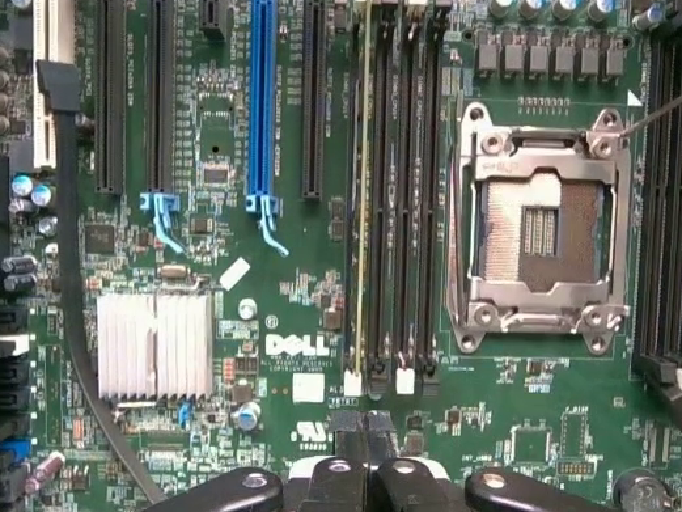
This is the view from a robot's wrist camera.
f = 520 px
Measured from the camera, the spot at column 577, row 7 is 8.5 in away.
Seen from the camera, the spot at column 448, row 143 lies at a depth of 8.4 in.
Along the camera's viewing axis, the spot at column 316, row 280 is 8.5 in out.
